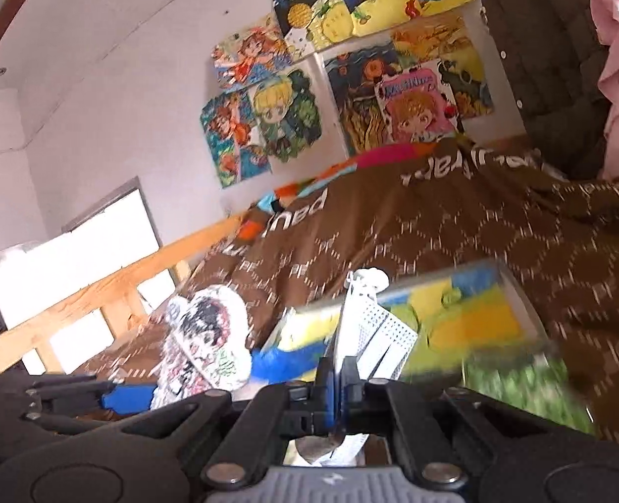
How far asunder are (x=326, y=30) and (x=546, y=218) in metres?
1.042

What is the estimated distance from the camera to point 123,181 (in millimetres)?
1737

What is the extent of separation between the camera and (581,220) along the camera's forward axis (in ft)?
1.416

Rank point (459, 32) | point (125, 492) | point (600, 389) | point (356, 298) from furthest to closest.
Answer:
point (459, 32)
point (600, 389)
point (356, 298)
point (125, 492)

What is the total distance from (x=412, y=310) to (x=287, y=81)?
106.6 cm

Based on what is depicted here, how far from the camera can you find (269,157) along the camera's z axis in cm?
138.7

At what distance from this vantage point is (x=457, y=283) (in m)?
0.523

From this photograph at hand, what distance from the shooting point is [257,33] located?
124.8 cm

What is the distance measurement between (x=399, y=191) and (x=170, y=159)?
1.203m

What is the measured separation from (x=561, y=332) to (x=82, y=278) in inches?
99.70

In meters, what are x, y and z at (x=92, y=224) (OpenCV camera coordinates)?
(-1.339, -0.185, 1.985)

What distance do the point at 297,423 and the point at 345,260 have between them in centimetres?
62.3

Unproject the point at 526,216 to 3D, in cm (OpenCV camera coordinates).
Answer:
(36.6, -6.5, 54.4)

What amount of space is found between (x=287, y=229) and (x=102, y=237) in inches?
64.60

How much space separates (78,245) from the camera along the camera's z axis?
6.903 feet

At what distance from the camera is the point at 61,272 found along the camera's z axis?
198.2 cm

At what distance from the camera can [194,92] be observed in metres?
1.426

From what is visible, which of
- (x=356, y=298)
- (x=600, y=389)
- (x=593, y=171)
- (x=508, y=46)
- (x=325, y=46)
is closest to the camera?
(x=356, y=298)

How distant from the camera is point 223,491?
0.049 m

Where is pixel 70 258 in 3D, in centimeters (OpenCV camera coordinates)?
(-158.4, 1.7, 205.4)

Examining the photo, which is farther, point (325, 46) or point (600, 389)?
point (325, 46)

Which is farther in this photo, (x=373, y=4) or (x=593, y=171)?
(x=373, y=4)

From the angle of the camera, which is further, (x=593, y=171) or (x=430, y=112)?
(x=430, y=112)
